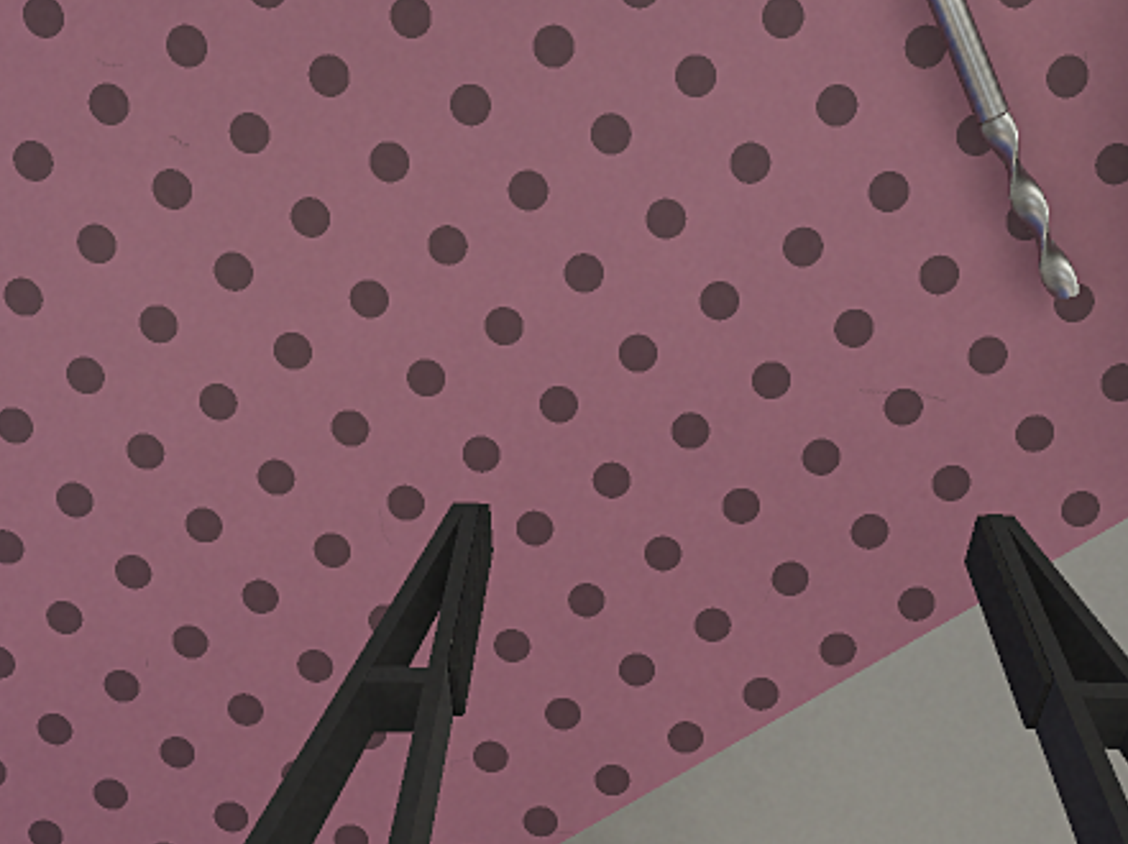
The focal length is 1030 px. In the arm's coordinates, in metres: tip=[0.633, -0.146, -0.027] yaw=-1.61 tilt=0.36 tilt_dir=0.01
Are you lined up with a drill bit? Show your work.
Drill bit: pixel (993, 118)
Where the gripper would land: (706, 408)
Error right in the image ≈ 0.050 m
Error up in the image ≈ 0.057 m
Image right, in the arm's axes = (cos(yaw), sin(yaw)) = (cos(-1.61), sin(-1.61)) = (-0.039, -0.999)
Image up, in the arm's axes = (-sin(yaw), cos(yaw)) = (0.999, -0.039)
Move = error right × image right + error up × image up = 0.050 × (-0.039, -0.999) + 0.057 × (0.999, -0.039) = (0.055, -0.052) m
New position = tip + move = (0.633, -0.146) + (0.055, -0.052) = (0.688, -0.198) m
Length of the move = √(0.055² + (-0.052)²) = 0.076 m
Lined up (within 0.02 m)? 0.076 ≥ 0.02, so no
